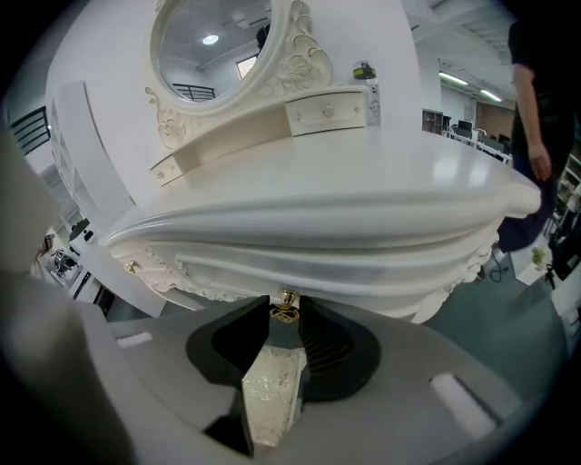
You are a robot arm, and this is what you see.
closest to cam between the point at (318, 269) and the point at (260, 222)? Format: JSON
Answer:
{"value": "point at (260, 222)"}
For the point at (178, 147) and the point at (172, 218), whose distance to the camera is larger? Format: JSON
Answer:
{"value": "point at (178, 147)"}
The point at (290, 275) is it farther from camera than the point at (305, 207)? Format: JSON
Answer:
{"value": true}
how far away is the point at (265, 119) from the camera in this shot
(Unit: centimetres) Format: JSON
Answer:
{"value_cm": 29.1}
